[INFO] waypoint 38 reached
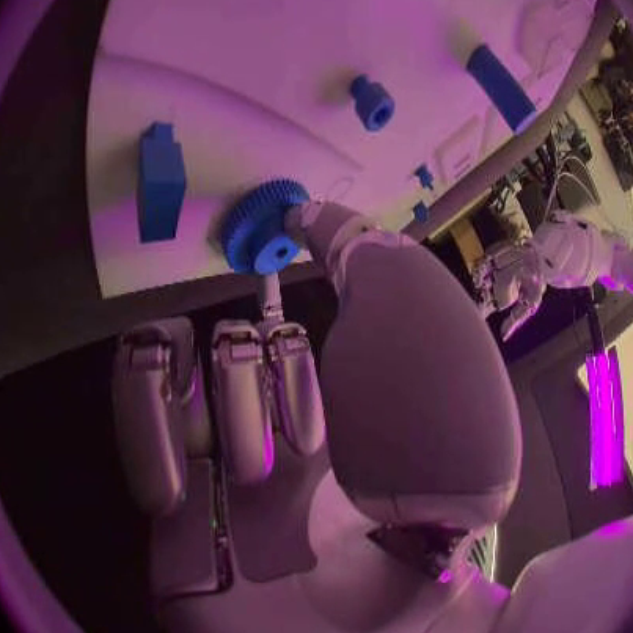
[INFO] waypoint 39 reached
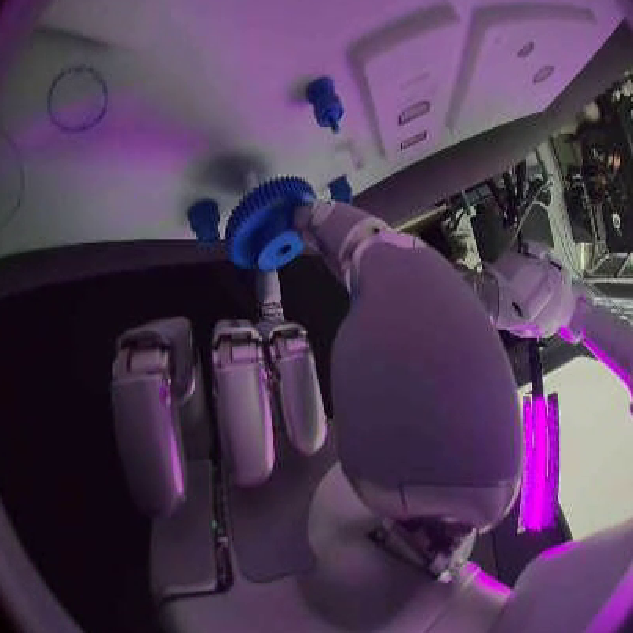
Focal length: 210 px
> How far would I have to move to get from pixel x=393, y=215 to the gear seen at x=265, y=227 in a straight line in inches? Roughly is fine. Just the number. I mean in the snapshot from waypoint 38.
8
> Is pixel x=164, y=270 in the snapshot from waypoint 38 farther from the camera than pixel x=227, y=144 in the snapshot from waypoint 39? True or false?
true
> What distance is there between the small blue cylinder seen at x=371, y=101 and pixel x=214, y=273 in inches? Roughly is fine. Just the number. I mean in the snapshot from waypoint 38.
5
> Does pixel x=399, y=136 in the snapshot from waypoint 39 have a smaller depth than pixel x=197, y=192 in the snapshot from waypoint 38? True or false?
false
